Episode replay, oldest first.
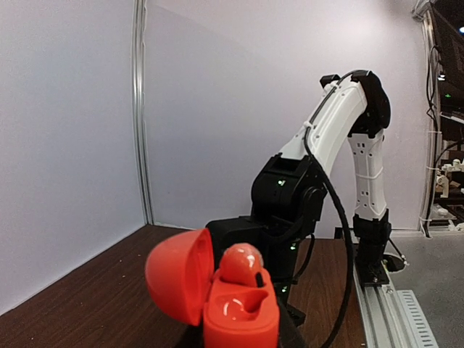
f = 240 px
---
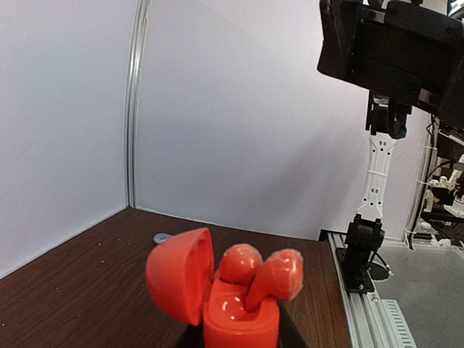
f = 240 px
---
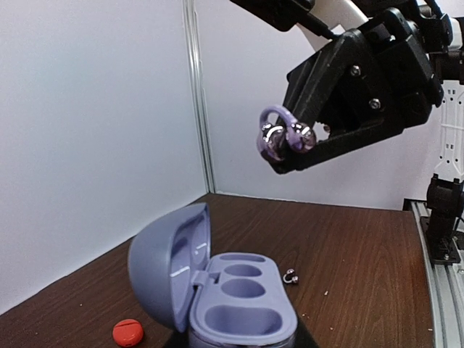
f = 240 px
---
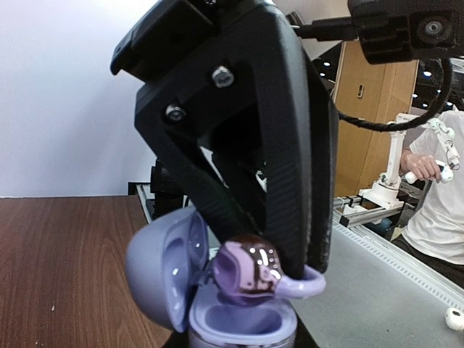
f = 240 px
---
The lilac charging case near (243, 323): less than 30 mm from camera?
No.
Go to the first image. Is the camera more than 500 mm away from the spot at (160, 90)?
Yes.
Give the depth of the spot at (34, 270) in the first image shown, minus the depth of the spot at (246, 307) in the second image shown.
368 mm.
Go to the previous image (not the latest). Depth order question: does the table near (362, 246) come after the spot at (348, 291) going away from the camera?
Yes.
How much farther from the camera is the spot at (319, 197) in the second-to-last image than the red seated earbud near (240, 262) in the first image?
686 mm.
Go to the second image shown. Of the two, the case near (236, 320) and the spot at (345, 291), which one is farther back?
The spot at (345, 291).
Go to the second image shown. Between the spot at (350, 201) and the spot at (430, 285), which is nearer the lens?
The spot at (430, 285).
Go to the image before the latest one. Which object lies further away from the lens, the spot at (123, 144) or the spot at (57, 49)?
The spot at (123, 144).
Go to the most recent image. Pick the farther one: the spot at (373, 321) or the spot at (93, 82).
The spot at (93, 82).
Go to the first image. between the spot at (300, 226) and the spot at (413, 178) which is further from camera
The spot at (413, 178).
